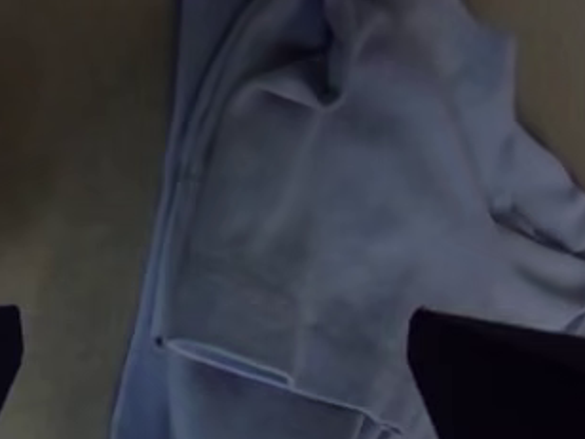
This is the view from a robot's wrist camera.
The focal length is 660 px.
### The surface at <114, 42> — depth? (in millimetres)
The depth of the surface at <114, 42> is 147 mm.

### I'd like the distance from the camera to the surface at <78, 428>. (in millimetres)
In camera coordinates, the surface at <78, 428> has a depth of 162 mm.

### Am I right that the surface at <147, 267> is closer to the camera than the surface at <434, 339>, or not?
No.

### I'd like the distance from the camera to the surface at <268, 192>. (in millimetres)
The scene depth at the surface at <268, 192> is 174 mm.

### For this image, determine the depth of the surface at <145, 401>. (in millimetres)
Looking through the camera, the surface at <145, 401> is about 174 mm away.

